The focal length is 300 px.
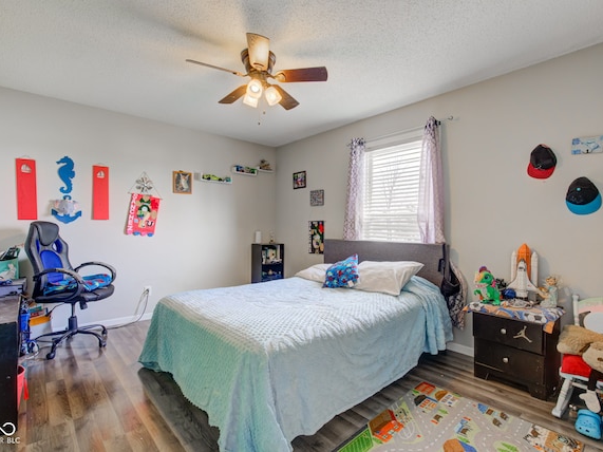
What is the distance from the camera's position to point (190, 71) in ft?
8.76

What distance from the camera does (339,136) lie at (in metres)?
4.09

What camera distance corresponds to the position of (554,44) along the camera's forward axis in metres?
2.19

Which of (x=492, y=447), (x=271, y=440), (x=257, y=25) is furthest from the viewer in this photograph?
(x=257, y=25)

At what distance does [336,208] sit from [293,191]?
3.22 feet

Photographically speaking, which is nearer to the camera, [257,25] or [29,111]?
[257,25]

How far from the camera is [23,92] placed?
3190 millimetres

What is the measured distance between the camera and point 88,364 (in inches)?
106

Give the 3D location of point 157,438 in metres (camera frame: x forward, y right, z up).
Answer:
(1.75, -0.81, -1.21)

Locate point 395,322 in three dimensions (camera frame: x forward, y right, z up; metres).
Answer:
(2.24, 0.70, -0.72)

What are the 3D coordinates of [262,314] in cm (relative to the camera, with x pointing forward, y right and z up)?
(200, -25, -58)

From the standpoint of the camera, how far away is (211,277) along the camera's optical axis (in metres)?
4.51

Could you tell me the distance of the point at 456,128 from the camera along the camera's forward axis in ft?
9.62

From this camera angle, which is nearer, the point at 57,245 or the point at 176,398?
the point at 176,398

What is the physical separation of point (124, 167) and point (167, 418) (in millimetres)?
2970

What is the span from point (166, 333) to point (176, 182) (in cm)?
236

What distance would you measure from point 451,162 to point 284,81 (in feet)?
5.99

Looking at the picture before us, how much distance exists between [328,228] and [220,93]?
84.2 inches

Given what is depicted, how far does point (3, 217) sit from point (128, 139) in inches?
57.1

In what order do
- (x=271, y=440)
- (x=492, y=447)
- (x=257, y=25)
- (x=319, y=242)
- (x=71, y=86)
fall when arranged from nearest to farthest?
(x=271, y=440) → (x=492, y=447) → (x=257, y=25) → (x=71, y=86) → (x=319, y=242)

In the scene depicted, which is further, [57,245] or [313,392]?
[57,245]

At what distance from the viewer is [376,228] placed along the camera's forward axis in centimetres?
363

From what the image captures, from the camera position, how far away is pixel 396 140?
3.43 m
